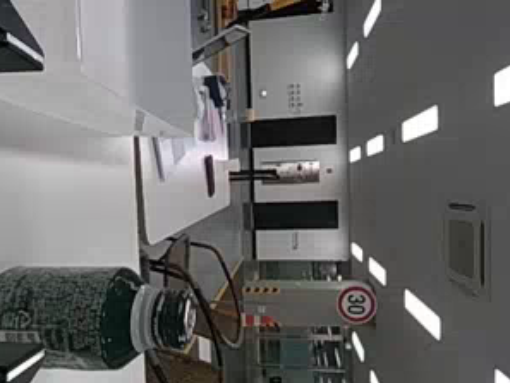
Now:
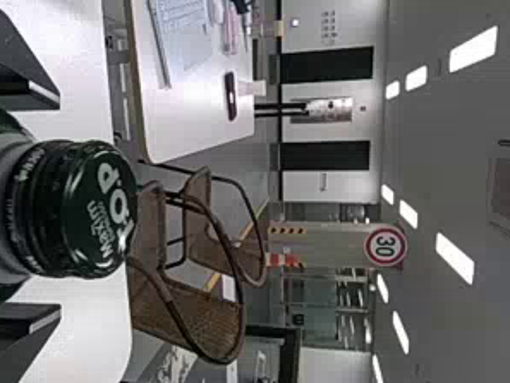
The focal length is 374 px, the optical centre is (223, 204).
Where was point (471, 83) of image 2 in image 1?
[421, 152]
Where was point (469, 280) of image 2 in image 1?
[437, 337]
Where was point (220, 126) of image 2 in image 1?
[201, 202]
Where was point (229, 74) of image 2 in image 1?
[208, 158]
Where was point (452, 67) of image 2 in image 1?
[404, 138]
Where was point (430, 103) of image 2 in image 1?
[388, 168]
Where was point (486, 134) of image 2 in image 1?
[439, 198]
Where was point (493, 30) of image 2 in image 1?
[434, 108]
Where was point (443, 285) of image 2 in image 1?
[414, 342]
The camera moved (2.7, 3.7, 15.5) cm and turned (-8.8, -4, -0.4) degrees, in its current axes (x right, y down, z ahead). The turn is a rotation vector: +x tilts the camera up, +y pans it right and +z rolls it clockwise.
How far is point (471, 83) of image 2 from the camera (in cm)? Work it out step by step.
In image 1: (421, 152)
Lens distortion: small
Corrected for the turn = (421, 152) rotated by (8.8, 4, 0.4) degrees = (464, 90)
Parallax in x = 464 − 471 = -7 px, too small to triangulate
Depth by eye ≈ 402.3 cm
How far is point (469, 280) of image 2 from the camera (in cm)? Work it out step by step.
In image 1: (437, 337)
Lens distortion: small
Corrected for the turn = (437, 337) rotated by (8.8, 4, 0.4) degrees = (462, 281)
Parallax in x = 462 − 469 = -7 px, too small to triangulate
Depth by eye ≈ 405.1 cm
